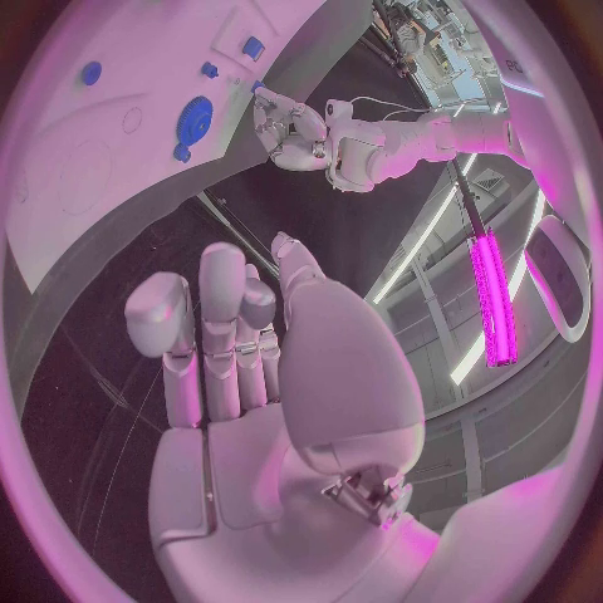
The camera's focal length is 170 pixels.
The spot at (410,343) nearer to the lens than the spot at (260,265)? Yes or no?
No.

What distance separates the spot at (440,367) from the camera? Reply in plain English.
From the lens, the spot at (440,367) is about 184 cm away.

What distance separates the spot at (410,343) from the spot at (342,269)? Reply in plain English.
The distance separating the spot at (410,343) and the spot at (342,269) is roughly 197 cm.

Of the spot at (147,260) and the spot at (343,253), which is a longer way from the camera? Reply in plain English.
Between the spot at (147,260) and the spot at (343,253), the greater distance from the camera belongs to the spot at (343,253).

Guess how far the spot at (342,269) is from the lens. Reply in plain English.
Looking through the camera, the spot at (342,269) is about 139 cm away.

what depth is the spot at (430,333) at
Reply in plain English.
The scene depth at the spot at (430,333) is 219 cm.

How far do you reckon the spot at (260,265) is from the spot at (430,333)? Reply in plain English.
Measured point to point, the spot at (260,265) and the spot at (430,333) are 274 cm apart.

